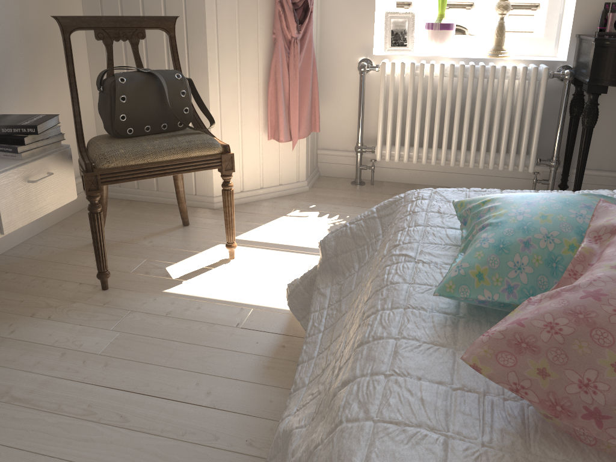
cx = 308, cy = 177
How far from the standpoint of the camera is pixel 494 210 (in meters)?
0.90

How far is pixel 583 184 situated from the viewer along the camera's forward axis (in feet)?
8.98

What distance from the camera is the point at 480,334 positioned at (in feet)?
2.42

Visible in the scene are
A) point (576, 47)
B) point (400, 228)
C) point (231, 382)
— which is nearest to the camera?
point (400, 228)

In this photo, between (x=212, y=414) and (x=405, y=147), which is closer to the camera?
(x=212, y=414)

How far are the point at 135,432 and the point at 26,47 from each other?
1.60 meters

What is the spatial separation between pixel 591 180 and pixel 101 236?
7.73ft

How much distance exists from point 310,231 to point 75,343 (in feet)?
3.50

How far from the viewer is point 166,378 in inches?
55.0

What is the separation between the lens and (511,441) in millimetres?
557

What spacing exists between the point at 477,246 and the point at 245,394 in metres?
0.81

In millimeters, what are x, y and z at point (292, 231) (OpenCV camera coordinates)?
(-67, 234, 2315)

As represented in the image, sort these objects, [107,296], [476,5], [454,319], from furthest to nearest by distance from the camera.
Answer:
[476,5] > [107,296] > [454,319]

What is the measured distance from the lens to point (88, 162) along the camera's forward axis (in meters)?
1.72

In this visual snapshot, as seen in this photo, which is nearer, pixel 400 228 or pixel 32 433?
pixel 400 228

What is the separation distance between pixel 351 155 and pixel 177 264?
1308 millimetres

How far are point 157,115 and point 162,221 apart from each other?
661 mm

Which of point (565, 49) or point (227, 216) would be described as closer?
point (227, 216)

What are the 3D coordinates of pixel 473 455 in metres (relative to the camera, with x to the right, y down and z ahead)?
(0.17, 0.28, 0.54)

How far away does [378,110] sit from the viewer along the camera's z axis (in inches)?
114

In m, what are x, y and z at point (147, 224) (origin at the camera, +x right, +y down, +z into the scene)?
(-0.72, 0.21, 2.37)

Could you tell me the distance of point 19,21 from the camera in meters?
2.08

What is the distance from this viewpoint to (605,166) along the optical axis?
2700mm
